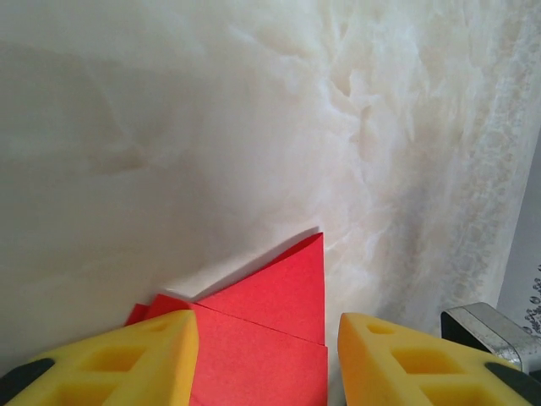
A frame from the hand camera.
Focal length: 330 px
The point at <336, 256> lies at roughly 148 mm from the camera.
The point at <455, 201> lies at roughly 259 mm from the camera.
The point at <46, 352> lies at roughly 70 mm from the camera.
The point at <468, 39> lies at roughly 208 mm from the camera.
